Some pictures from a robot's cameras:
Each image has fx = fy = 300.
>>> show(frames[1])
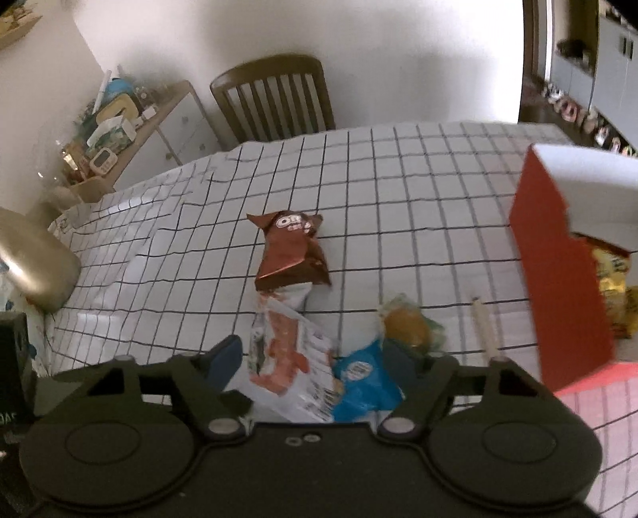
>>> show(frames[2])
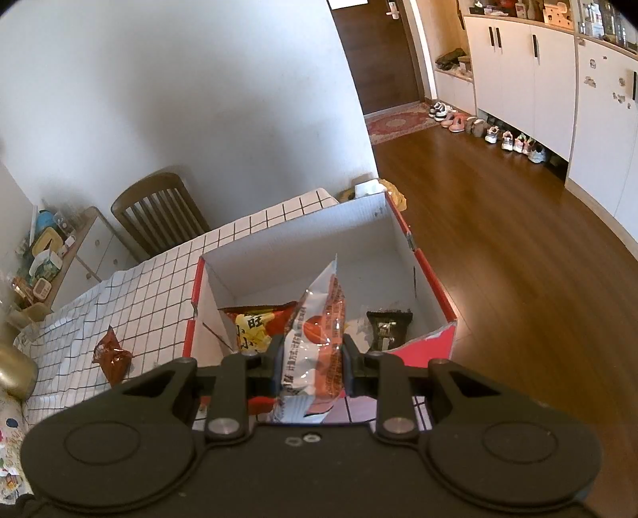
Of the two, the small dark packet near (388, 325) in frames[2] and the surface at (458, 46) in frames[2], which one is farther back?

The surface at (458, 46) in frames[2]

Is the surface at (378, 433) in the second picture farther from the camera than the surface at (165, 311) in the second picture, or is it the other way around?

The surface at (165, 311) in the second picture

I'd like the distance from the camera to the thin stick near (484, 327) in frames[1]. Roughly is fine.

Approximately 23 centimetres

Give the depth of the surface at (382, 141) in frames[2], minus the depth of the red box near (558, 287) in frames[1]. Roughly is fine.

203 centimetres

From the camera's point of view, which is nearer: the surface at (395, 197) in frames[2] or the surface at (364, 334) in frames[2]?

The surface at (364, 334) in frames[2]

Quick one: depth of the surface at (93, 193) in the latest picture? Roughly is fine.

Approximately 107 centimetres

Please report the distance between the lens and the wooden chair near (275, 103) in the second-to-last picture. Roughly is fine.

Approximately 97 centimetres

